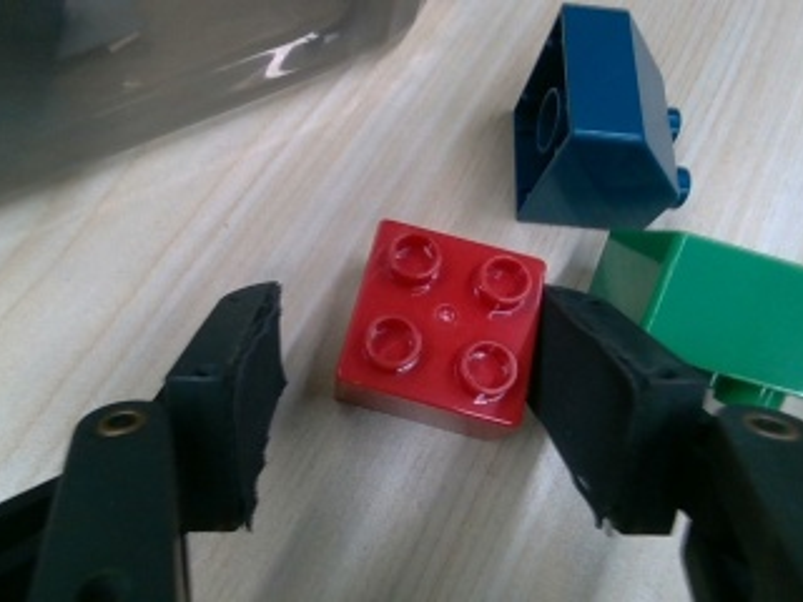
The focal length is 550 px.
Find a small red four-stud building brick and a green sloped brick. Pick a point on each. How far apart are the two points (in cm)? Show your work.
Small red four-stud building brick: at (445, 329), depth ≈ 8.6 cm
Green sloped brick: at (746, 322), depth ≈ 8.4 cm
Difference across the image ≈ 4.7 cm
Depth difference = 8.6 - 8.4 = 0.2 cm
Distance = √(difference across the image² + depth difference²) = √(4.7² + 0.2²) = 4.7 cm
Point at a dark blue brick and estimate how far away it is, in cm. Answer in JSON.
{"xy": [588, 119], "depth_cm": 9.7}
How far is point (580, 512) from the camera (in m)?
0.103
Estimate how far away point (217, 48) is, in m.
0.136
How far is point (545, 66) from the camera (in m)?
0.118
